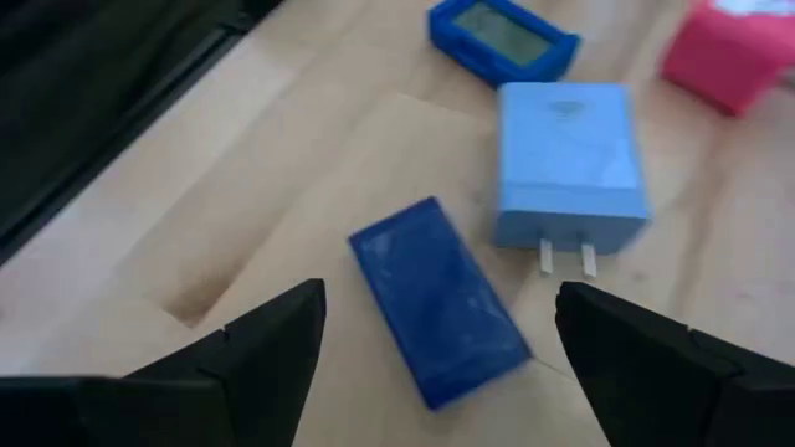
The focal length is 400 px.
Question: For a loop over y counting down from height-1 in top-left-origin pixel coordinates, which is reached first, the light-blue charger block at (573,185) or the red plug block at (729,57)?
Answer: the light-blue charger block

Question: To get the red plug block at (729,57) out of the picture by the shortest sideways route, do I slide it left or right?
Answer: right

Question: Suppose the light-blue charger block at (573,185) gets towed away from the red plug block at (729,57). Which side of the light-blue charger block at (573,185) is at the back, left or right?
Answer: right

